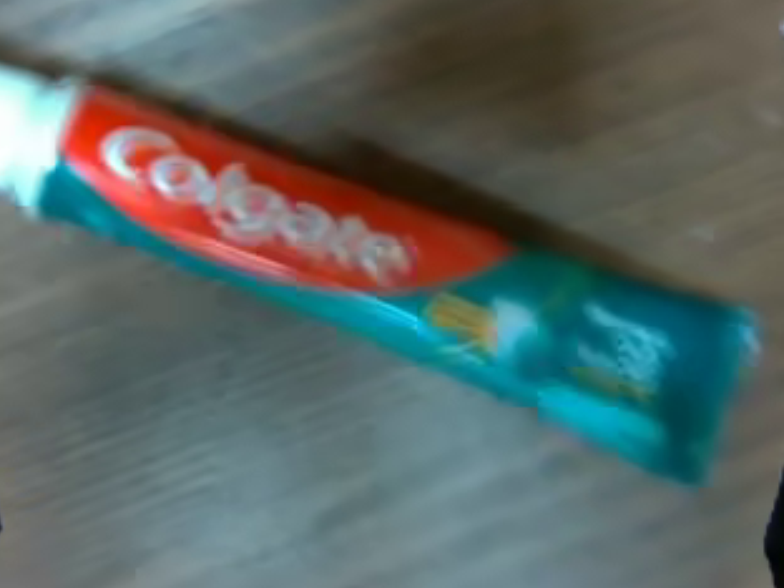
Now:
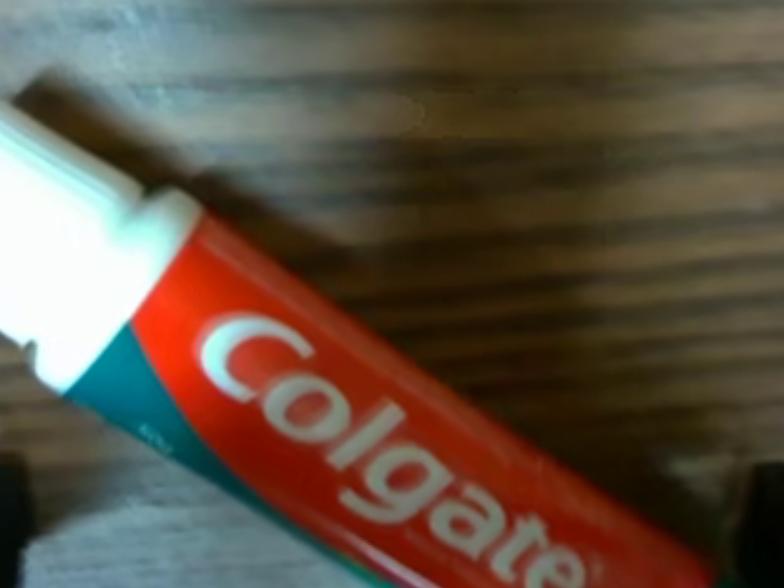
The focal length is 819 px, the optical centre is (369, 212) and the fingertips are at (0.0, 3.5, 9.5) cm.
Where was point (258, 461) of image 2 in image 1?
[155, 212]
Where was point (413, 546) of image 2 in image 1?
[277, 250]
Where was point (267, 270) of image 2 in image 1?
[140, 104]
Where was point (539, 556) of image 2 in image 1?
[363, 241]
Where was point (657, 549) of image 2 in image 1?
[456, 229]
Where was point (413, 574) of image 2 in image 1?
[282, 268]
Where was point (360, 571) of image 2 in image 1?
[249, 279]
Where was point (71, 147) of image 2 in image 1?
[3, 64]
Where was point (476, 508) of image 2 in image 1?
[307, 215]
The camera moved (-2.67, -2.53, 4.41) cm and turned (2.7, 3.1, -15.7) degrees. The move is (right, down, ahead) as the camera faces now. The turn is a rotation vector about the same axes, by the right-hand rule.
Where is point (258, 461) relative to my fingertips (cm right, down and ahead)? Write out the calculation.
In image 1: (155, 212)
Lens distortion: small
Without the rotation = (155, 212) rotated by (-2.7, -3.1, 15.7) degrees = (110, 186)
Parallax in y = 186 − 461 = -275 px
Pixels from centre = 186 − 212 = -26 px
Depth = (focal length × move down − pixels from centre × move ahead) / parallax = (819 × (-2.53) − (-26) × 4.41) / (-275) = (-2072.07 − (-114.66)) / (-275) = -1957.41 / (-275) = 7.1 cm
Right of the camera = (x − centre x) × depth / focal length = (258 − 369) × 7.1 / 819 = -1.0 cm
Down from the camera = (y − centre y) × depth / focal length = (461 − 212) × 7.1 / 819 = 2.2 cm
Offset = (right, down, depth) − fingertips = (-1.0, 2.2, 7.1) − (0.0, 3.5, 9.5) = (-1.0, -1.3, -2.4) cm
Between the fingers? no
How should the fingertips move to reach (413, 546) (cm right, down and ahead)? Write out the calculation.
In image 1: (277, 250)
Lens distortion: small
Without the rotation = (277, 250) rotated by (-2.7, -3.1, 15.7) degrees = (220, 256)
Parallax in y = 256 − 546 = -290 px
Pixels from centre = 256 − 212 = 44 px
Depth = (focal length × move down − pixels from centre × move ahead) / parallax = (819 × (-2.53) − 44 × 4.41) / (-290) = (-2072.07 − 194.04) / (-290) = -2266.11 / (-290) = 7.8 cm
Right of the camera = (x − centre x) × depth / focal length = (413 − 369) × 7.8 / 819 = 0.4 cm
Down from the camera = (y − centre y) × depth / focal length = (546 − 212) × 7.8 / 819 = 3.2 cm
Offset = (right, down, depth) − fingertips = (0.4, 3.2, 7.8) − (0.0, 3.5, 9.5) = (0.4, -0.3, -1.7) cm
Between the fingers? yes
